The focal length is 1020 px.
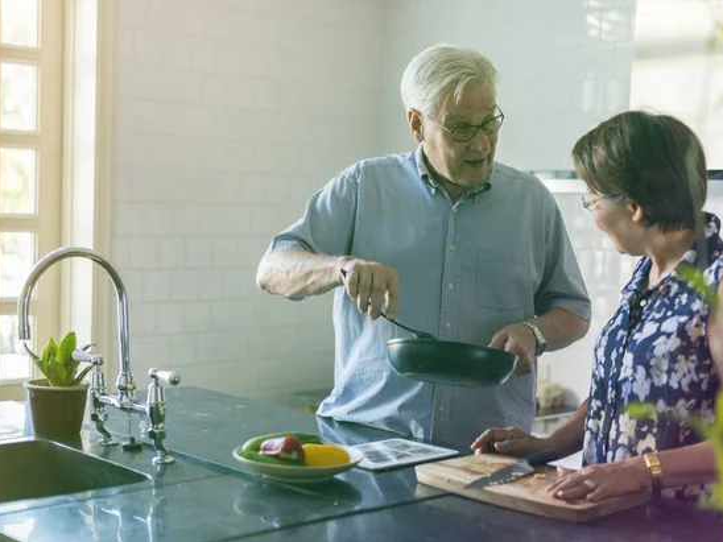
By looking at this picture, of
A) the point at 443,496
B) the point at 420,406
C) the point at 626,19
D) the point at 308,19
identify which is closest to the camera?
the point at 443,496

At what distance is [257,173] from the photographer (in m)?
4.81

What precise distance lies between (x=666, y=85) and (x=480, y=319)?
1216 millimetres

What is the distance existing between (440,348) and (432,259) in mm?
580

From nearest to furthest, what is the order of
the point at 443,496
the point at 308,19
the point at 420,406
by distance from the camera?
the point at 443,496, the point at 420,406, the point at 308,19

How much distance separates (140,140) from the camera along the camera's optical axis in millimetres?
4384

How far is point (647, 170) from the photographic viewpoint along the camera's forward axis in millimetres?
1999

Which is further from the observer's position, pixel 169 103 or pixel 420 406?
pixel 169 103

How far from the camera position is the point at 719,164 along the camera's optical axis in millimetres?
3226

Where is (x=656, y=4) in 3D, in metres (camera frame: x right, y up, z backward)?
(1.00, 0.90, -3.46)

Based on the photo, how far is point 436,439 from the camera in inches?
105

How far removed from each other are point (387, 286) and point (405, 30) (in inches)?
124

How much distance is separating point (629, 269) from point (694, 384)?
2.25 m

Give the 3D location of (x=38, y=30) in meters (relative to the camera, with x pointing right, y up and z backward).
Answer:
(-1.38, 1.02, -4.34)

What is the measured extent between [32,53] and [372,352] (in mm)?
2413

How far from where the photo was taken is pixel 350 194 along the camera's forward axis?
2844mm

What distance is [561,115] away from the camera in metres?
4.44

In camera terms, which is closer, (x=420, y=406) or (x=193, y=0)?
(x=420, y=406)

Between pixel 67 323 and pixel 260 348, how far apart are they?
92 cm

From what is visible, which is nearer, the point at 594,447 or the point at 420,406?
the point at 594,447

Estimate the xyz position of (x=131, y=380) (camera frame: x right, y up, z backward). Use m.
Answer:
(-0.56, -0.27, -2.48)

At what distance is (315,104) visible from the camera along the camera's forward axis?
199 inches

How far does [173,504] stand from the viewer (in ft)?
6.30
